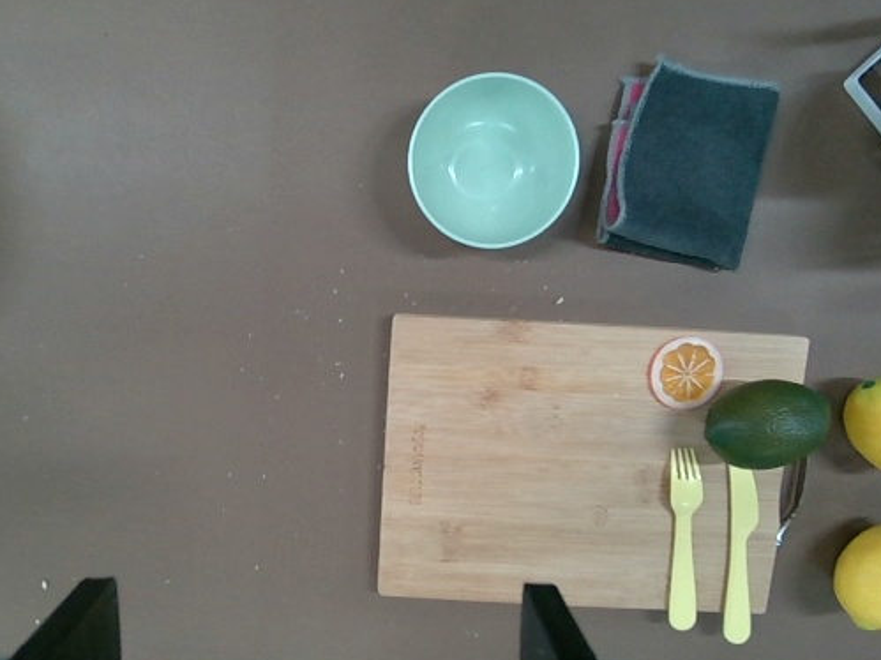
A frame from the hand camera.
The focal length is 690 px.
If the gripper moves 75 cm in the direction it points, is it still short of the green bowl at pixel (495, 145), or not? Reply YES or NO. NO
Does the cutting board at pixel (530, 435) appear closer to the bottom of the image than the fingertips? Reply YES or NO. NO.
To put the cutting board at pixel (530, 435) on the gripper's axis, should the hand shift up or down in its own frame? Move the gripper down.
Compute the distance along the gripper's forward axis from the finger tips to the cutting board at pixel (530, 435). It's 37.9 cm.
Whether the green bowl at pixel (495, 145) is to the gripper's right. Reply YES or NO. YES
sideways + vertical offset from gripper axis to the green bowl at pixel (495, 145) The gripper should go 10.6 cm to the right and 17.1 cm up.
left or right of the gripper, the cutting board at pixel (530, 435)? Easy: right.
